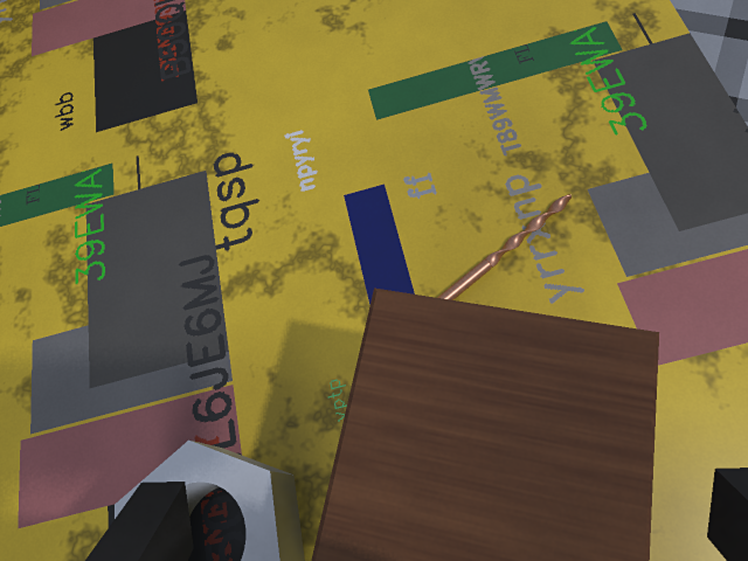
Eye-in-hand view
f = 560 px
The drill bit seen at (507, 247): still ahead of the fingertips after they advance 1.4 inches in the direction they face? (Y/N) Y.
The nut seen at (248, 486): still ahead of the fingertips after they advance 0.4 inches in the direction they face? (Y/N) Y.
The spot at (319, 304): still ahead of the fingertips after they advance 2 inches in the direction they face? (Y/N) Y.
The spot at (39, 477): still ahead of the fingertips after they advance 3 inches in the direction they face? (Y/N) N.
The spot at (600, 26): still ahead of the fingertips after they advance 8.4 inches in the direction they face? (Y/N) N.
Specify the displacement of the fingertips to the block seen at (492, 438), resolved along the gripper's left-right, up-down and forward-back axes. Move the gripper 0.3 inches right, 0.7 inches up and 0.2 inches back.
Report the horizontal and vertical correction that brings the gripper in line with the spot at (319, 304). The move is 1.2 inches left and 0.8 inches up.
